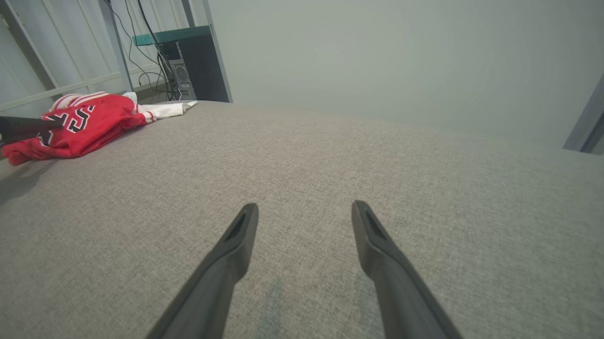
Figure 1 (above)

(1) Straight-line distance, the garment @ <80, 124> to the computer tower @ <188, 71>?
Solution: Looks like 128.4 cm.
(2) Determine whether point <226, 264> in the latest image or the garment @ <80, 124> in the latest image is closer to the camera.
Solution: Point <226, 264> in the latest image sits closer.
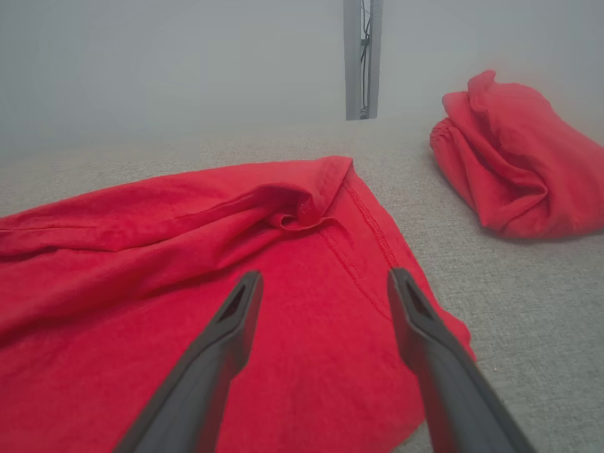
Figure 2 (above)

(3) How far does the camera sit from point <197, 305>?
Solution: Looks like 17.1 cm.
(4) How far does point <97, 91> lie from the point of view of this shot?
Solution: 65.5 cm, roughly.
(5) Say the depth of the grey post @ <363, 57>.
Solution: The depth is 62.2 cm.
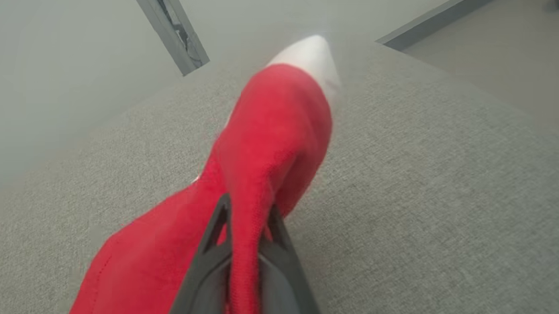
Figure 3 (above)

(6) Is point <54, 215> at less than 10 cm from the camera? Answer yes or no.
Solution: No.
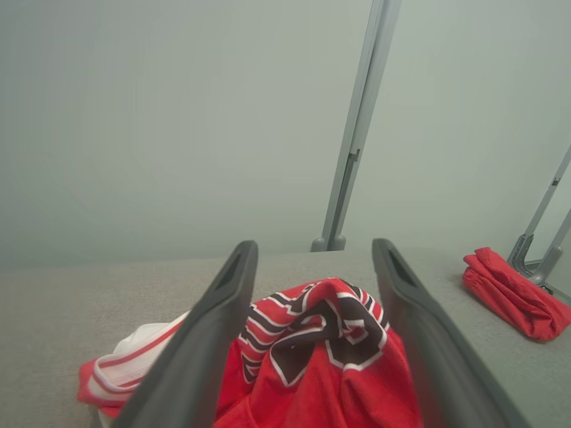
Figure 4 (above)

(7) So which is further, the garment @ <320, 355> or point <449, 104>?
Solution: Point <449, 104> is more distant.
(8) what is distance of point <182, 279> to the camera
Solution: Its depth is about 37.5 cm.
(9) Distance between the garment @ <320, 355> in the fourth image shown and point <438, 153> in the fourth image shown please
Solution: Approximately 85.0 cm.
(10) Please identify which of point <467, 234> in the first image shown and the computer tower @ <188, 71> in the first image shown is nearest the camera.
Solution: The closer one is point <467, 234> in the first image shown.
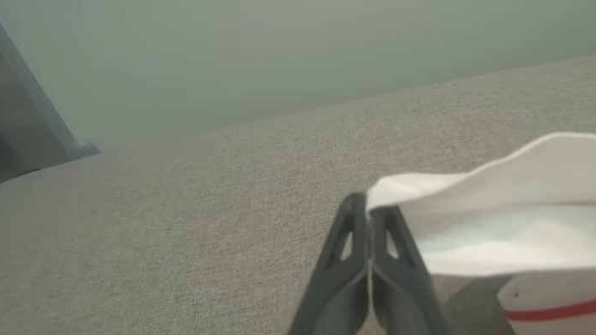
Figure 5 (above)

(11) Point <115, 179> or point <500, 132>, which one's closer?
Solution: Going with point <500, 132>.
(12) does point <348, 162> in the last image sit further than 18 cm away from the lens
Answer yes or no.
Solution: Yes.
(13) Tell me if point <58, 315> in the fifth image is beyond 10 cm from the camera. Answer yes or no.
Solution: Yes.
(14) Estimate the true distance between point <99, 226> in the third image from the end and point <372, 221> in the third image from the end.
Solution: Around 21.1 cm.
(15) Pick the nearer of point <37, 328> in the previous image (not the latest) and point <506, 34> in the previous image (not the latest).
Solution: Point <37, 328> in the previous image (not the latest) is in front.
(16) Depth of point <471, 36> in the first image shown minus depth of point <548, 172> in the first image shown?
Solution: by 24.5 cm
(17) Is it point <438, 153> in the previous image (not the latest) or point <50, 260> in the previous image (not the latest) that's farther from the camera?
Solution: Point <438, 153> in the previous image (not the latest) is the more distant one.
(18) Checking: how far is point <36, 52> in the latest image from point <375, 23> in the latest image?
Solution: Best guess: 46.9 cm.
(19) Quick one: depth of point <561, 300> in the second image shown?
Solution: Roughly 15.6 cm.
